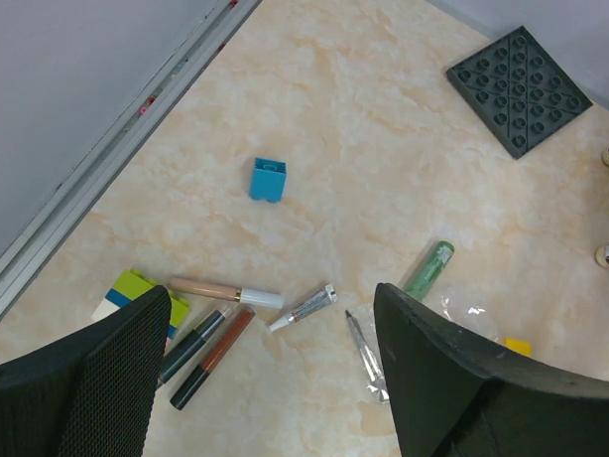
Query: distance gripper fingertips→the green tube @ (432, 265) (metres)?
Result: 0.31 metres, roughly.
